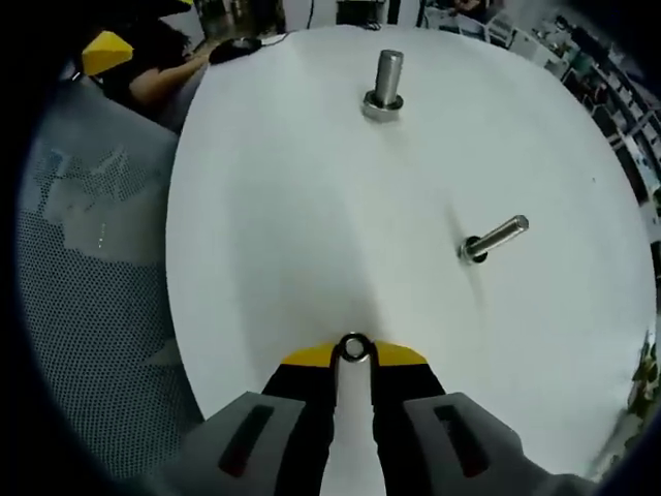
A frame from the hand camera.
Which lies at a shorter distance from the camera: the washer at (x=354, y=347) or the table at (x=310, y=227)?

Looking at the washer at (x=354, y=347) and the table at (x=310, y=227), what sits nearer the lens is the washer.

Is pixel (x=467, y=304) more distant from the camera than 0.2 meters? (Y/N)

N

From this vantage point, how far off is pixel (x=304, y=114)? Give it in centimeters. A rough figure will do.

Relative to the camera, pixel (x=304, y=114) sits at a depth of 18 centimeters.

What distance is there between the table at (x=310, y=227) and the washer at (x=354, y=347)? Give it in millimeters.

The real-world distance between the table at (x=310, y=227) and the washer at (x=354, y=347) is approximately 81 millimeters.

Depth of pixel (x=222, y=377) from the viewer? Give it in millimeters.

In camera coordinates, pixel (x=222, y=377) has a depth of 113 millimeters.

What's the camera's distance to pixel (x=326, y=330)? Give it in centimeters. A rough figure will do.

From where the picture was taken, pixel (x=326, y=330) is about 12 centimeters away.

